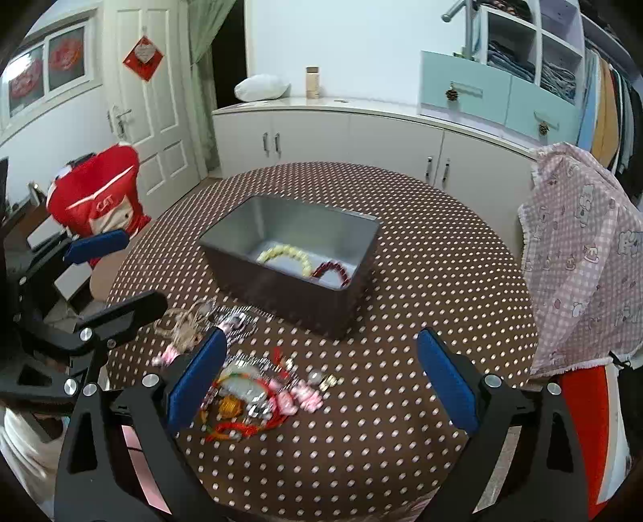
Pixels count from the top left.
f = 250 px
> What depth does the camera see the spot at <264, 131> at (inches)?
roughly 41.3in
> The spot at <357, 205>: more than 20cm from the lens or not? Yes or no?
yes
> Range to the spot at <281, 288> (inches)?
roughly 7.2in
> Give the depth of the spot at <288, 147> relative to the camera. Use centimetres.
roughly 106.1cm
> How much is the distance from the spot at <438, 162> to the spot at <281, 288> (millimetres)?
roughly 904mm
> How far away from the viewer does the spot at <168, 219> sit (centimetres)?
roughly 35.8cm
